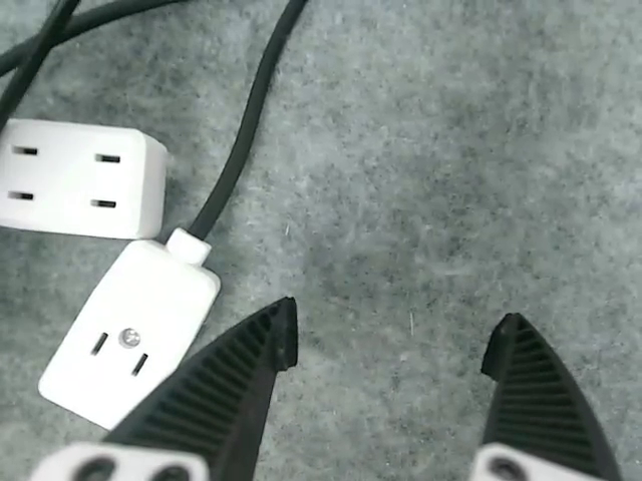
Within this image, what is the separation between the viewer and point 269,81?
14.3 cm

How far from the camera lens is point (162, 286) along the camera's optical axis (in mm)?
124

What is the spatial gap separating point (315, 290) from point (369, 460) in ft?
0.20

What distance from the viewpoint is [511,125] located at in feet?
0.50

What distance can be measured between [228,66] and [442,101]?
0.07 metres

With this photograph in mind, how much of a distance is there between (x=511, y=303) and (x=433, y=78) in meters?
0.08

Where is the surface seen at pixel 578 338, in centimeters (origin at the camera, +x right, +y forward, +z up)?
(8.5, 15.7, -3.4)

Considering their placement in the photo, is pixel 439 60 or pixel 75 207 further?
pixel 439 60

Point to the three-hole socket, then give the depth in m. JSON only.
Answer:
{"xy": [131, 331], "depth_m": 0.123}

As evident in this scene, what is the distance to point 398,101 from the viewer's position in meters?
0.15

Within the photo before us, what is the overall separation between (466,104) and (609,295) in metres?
0.08

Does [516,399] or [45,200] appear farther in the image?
[45,200]

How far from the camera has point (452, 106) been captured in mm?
150

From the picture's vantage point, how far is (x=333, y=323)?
14.8 centimetres

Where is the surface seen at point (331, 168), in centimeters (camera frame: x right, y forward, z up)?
(0.0, 14.6, 2.3)

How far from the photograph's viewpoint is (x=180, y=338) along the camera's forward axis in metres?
0.12

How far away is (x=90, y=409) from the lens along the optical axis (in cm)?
12.1
